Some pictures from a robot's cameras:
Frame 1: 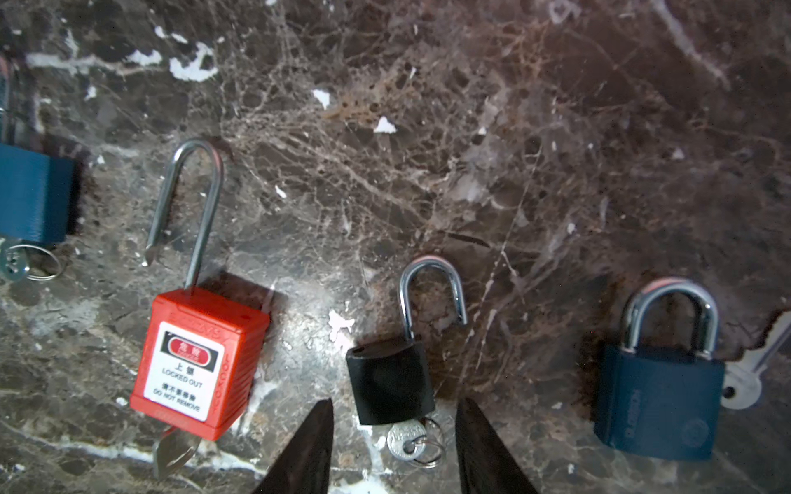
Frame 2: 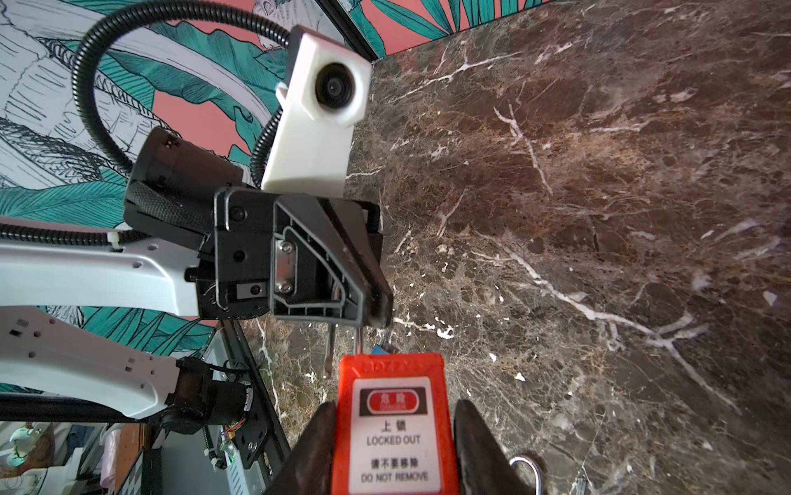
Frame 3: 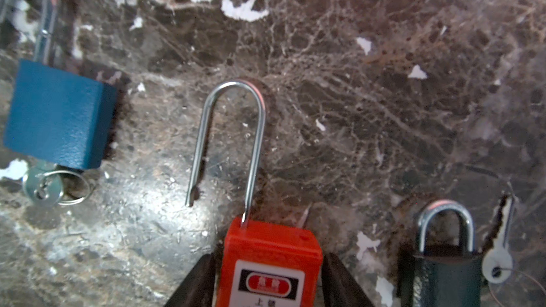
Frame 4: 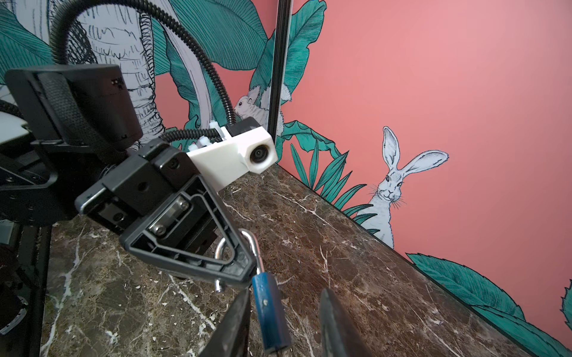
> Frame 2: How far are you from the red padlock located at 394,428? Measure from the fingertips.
Around 9 millimetres
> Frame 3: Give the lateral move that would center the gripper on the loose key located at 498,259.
Right by 115 millimetres
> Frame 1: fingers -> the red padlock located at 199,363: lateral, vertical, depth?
Left by 73 millimetres, up by 5 millimetres, forward by 17 millimetres
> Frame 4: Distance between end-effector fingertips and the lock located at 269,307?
Around 18 millimetres
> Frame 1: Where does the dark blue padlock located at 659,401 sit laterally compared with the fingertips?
Right by 97 millimetres
